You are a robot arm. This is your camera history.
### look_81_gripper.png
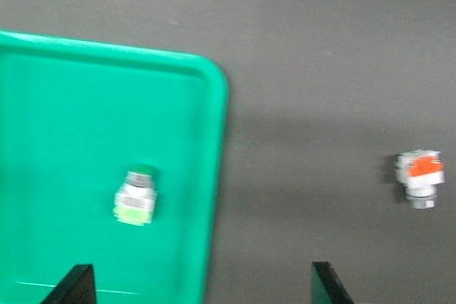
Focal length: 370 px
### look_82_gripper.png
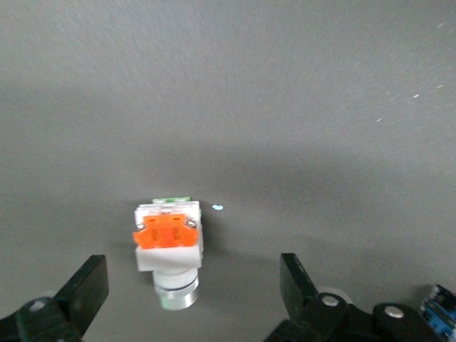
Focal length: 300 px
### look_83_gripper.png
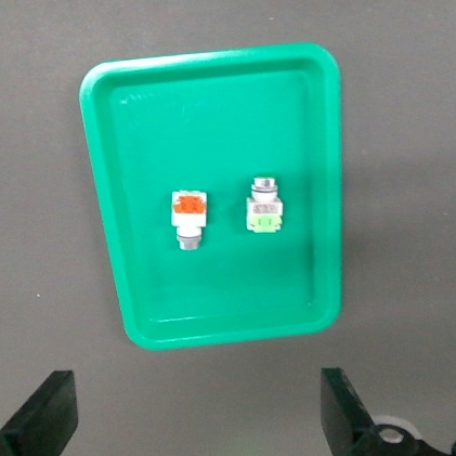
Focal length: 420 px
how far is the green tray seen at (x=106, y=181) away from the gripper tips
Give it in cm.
roughly 33.1 cm

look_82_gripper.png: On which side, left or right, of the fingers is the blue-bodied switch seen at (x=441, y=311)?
Pretty sure it's right.

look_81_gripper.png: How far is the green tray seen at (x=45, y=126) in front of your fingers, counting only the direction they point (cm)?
It's 25.1 cm.

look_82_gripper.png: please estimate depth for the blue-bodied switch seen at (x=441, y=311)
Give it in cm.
The blue-bodied switch seen at (x=441, y=311) sits about 19.3 cm away.

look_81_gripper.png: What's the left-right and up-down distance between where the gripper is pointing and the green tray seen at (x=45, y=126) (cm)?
19.3 cm left and 6.5 cm up, roughly.

